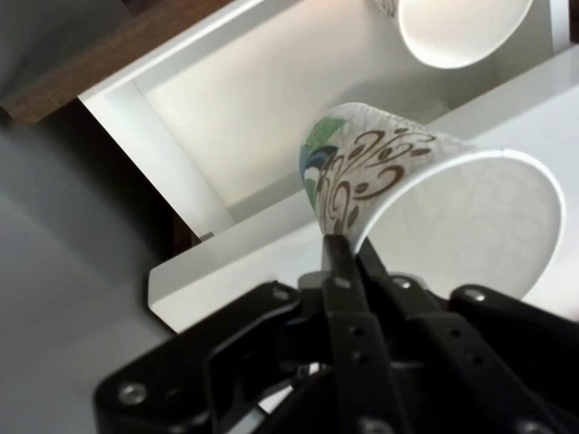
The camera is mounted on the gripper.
Give me the depth of the surface at 277,387. Round it.
Answer: 12 centimeters
Estimate the distance between the camera and the white cup at pixel 376,169. Round it. Answer "absent" if you can't see it.
Answer: 16 centimeters
